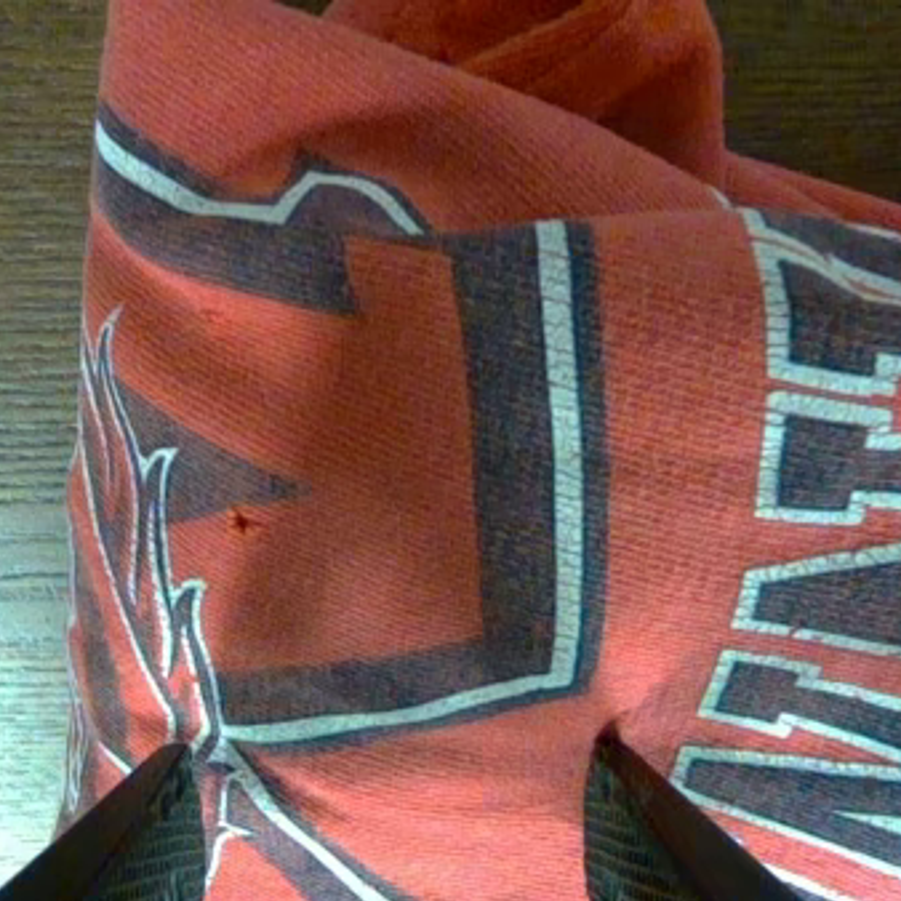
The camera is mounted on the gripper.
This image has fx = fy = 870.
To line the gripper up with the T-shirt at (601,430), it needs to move 2 centimeters to the right.
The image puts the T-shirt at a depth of 9 centimeters.
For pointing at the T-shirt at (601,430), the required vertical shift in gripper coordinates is up.
